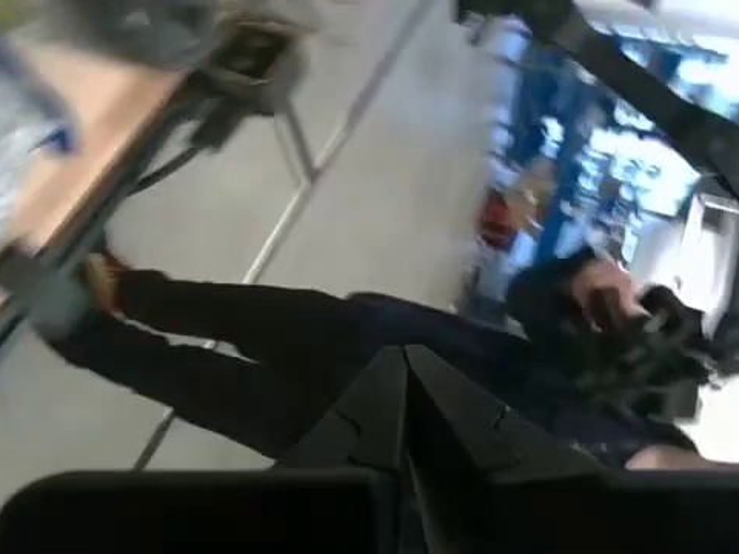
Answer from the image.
- Tell me the distance from the camera to the surface at (57, 100). [centimeters] Roughly is fine. Write numbers in words.
- twenty-three centimetres
- What distance is the surface at (107, 77) from the camera at, in centimeters? Roughly is fine. Write numbers in words.
- twenty-five centimetres
- Give me the direct distance from the surface at (550, 102) to the surface at (107, 77). [centimeters] Roughly is fine. Write numbers in words.
- four hundred eighty centimetres
- Looking at this photo, is the surface at (675, 23) or the surface at (337, 230) farther from where the picture was taken?
- the surface at (675, 23)
- If I'm looking through this camera, how far away is the surface at (57, 73), in centimeters? Roughly is fine. Write numbers in words.
- twenty-three centimetres
